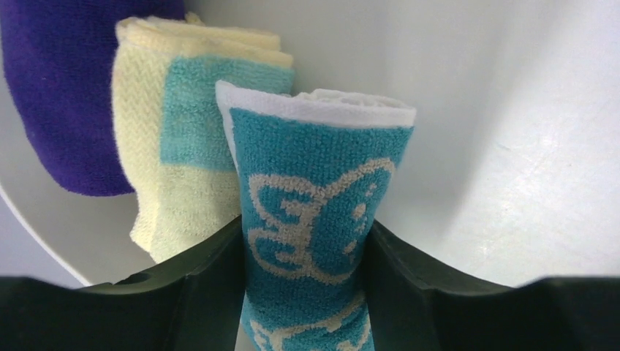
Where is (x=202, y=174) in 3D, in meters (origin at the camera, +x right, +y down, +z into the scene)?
(-0.041, -0.001, 0.117)

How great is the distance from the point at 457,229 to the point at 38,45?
190 millimetres

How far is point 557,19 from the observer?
0.338 feet

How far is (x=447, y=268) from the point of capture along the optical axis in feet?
0.275

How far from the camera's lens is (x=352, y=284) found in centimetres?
11.2

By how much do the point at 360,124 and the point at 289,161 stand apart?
0.021 meters

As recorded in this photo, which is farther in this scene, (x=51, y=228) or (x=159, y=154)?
(x=51, y=228)

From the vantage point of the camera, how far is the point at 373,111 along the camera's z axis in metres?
0.082

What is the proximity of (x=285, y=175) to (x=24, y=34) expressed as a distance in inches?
4.48

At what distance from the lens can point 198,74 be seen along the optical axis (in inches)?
3.92

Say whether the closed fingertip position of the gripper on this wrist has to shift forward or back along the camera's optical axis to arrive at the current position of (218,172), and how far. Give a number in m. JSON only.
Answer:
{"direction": "back", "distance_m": 0.031}

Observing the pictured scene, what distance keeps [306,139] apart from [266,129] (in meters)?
0.011

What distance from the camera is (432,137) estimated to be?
0.137 metres

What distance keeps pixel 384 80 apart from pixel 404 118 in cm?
5.5

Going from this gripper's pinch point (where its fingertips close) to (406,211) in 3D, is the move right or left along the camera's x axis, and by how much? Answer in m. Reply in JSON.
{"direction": "right", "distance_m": 0.050}

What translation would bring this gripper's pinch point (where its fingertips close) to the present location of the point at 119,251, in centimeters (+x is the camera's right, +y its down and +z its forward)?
(-11.0, 2.4, 3.4)

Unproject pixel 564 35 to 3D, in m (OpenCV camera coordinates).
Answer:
(0.084, -0.048, 0.104)

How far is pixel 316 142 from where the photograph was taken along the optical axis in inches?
3.25

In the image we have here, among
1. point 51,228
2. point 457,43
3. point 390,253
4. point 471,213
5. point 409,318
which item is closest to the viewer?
point 409,318

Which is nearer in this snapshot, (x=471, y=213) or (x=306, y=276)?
(x=306, y=276)

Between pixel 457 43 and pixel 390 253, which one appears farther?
pixel 457 43

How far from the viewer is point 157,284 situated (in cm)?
6.7

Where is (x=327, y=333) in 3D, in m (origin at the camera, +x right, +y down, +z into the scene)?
(0.006, 0.058, 0.117)

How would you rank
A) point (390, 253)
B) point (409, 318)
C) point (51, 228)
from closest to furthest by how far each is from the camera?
point (409, 318), point (390, 253), point (51, 228)

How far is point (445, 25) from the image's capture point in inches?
4.62

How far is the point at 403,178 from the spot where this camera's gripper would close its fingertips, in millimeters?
51
